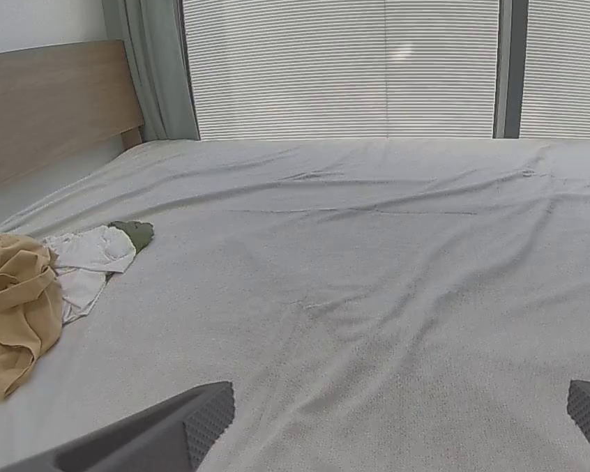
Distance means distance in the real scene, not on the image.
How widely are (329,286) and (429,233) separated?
0.230 metres

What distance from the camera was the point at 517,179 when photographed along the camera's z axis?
0.817 meters

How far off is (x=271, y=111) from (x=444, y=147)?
793 millimetres

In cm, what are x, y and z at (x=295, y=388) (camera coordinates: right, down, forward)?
(-0.5, 17.3, 40.6)

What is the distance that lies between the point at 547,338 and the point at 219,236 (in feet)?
2.046

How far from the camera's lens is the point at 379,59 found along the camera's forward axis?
1.330m

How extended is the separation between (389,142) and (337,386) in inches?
40.67

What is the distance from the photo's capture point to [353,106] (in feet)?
4.743

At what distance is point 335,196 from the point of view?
85.4cm

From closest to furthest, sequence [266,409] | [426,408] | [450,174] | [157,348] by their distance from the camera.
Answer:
[426,408] < [266,409] < [157,348] < [450,174]

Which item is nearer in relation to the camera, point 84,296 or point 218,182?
point 84,296

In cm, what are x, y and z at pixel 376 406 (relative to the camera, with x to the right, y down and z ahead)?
(7.9, 18.2, 36.0)

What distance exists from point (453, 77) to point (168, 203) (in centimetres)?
114.2

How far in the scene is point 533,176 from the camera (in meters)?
0.821

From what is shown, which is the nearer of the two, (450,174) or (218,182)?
(450,174)

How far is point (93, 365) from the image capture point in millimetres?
489

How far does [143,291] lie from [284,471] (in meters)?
0.414

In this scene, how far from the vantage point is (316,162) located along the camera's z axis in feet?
3.650

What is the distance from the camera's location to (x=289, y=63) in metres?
1.454

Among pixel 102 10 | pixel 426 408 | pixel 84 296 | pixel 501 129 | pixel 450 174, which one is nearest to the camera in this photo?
pixel 426 408

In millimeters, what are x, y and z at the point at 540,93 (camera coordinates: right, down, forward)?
(916, -552, 1102)

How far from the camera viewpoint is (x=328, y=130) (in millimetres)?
1526

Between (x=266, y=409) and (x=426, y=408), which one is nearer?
(x=426, y=408)
